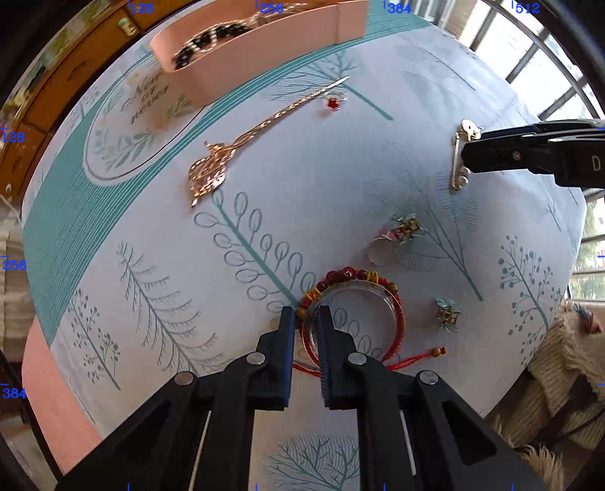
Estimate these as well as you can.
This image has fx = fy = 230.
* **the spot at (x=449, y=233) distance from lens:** 5.0 inches
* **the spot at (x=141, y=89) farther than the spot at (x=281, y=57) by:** 0.9 inches
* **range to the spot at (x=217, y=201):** 5.5 inches
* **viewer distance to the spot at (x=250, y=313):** 5.3 inches
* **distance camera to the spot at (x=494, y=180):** 5.0 inches
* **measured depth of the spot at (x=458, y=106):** 5.2 inches
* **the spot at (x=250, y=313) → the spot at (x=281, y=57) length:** 7.8 inches
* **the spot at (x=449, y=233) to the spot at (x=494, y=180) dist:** 2.8 inches
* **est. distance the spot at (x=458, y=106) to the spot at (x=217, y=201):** 8.2 inches
